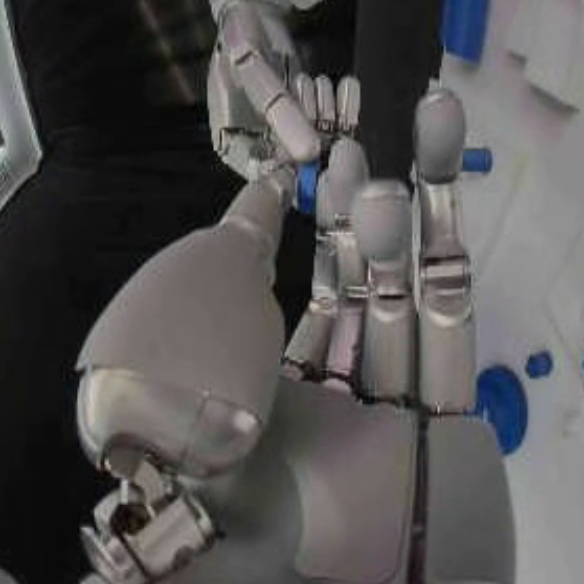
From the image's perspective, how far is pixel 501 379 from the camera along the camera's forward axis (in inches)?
7.52

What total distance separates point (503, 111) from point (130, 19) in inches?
56.21

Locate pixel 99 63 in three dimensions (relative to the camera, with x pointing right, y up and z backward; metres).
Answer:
(-1.017, 0.919, -1.037)

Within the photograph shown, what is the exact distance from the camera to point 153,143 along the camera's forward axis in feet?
4.600

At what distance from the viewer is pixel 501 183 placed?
0.184 meters

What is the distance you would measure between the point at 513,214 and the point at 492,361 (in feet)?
0.334

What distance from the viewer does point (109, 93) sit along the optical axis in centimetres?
117.2

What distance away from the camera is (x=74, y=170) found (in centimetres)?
145.7

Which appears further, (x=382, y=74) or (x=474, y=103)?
(x=382, y=74)

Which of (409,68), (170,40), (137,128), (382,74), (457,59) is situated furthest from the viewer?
(137,128)

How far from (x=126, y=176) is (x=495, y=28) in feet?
5.555

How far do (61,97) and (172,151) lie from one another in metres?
0.856

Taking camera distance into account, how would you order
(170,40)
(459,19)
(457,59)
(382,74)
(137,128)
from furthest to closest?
1. (137,128)
2. (170,40)
3. (382,74)
4. (457,59)
5. (459,19)

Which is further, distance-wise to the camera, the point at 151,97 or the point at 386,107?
the point at 151,97

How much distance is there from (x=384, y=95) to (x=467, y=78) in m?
0.266

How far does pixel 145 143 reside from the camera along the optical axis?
1.404m

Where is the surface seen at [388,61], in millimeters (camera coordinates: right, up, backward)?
(177, 310, -404)

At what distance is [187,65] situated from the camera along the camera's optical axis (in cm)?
103.8

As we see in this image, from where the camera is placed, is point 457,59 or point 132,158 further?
point 132,158

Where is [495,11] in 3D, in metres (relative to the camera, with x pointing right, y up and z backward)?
(0.178, 0.171, -0.149)

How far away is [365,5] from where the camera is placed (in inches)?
18.27

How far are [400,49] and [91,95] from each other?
5.542 feet

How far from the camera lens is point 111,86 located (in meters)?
1.141
